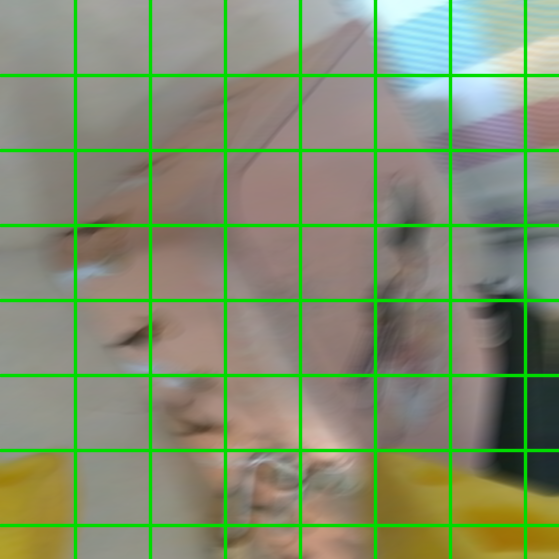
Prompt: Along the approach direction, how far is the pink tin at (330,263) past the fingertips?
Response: Something like 10.6 centimeters.

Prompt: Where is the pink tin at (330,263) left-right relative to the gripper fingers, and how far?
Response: 4.1 centimeters right, approximately.

